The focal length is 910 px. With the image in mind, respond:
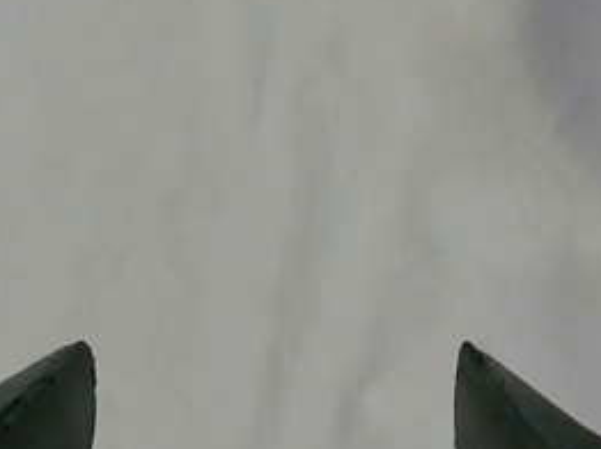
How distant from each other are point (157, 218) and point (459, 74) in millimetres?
110

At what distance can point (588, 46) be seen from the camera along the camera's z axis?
0.848 feet

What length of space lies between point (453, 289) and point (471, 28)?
78 millimetres

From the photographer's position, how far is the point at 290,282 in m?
0.291

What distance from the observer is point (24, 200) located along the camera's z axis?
318mm

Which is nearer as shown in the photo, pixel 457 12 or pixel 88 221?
pixel 457 12

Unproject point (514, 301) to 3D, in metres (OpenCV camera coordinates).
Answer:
(0.064, 0.023, 0.270)

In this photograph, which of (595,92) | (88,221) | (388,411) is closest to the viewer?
(595,92)

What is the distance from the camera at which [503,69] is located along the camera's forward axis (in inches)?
10.47

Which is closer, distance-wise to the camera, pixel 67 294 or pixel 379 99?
pixel 379 99

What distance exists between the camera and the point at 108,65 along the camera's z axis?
30.4 cm

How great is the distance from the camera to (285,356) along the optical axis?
0.294 metres

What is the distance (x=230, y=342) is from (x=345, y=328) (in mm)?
40

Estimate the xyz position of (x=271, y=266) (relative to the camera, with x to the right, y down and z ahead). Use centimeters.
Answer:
(-0.9, 1.4, 29.3)

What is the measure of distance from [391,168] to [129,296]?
10.1cm

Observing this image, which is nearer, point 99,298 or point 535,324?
point 535,324

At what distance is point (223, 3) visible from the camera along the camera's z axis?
29.0 centimetres

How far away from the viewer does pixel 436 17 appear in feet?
0.888

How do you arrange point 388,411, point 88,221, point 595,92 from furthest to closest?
point 88,221
point 388,411
point 595,92

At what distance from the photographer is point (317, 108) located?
0.284 meters

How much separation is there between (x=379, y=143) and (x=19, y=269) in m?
0.138

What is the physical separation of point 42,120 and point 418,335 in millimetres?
148

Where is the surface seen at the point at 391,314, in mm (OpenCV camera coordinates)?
(28, 29, 282)
